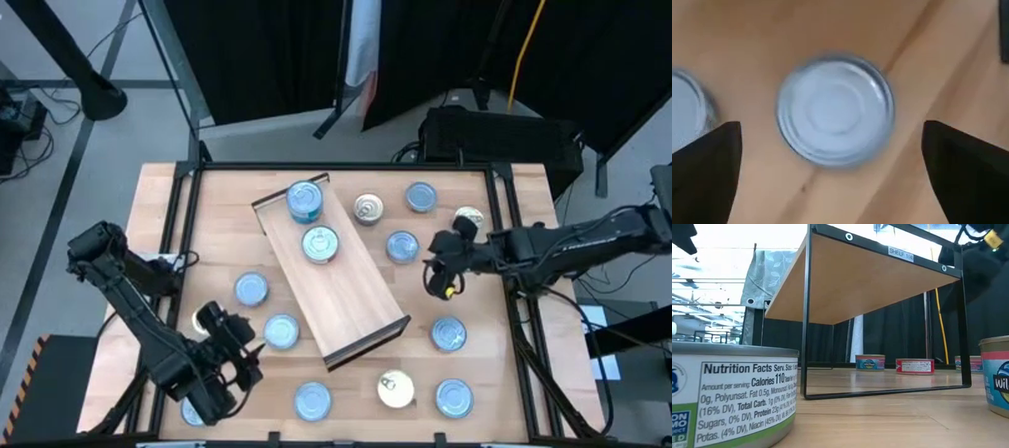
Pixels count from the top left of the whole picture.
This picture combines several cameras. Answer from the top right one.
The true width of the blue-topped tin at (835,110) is 8.7 centimetres.
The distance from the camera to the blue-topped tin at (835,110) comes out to 25.1 centimetres.
